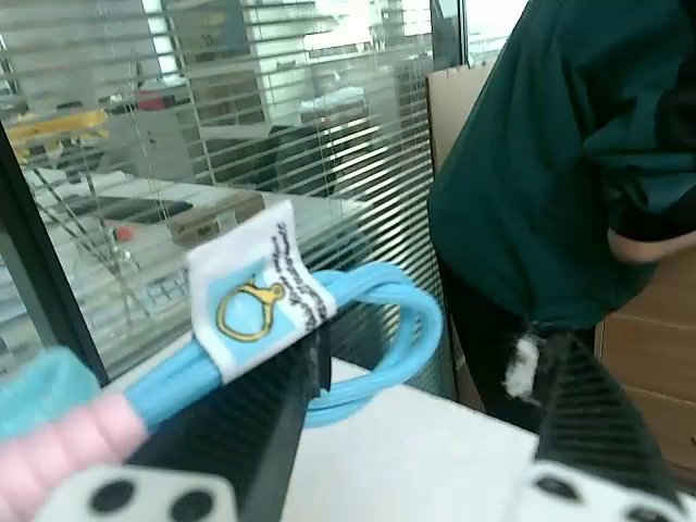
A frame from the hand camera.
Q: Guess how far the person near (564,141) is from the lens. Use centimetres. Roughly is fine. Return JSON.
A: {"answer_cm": 57}
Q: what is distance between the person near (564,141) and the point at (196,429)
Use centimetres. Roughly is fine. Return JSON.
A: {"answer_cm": 58}
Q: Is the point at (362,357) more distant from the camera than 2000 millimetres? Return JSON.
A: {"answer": false}
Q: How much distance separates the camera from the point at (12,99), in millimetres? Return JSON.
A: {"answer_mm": 511}
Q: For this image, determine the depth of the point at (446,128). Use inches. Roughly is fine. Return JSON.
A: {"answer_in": 42}
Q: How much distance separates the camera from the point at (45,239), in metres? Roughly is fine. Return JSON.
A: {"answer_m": 0.54}
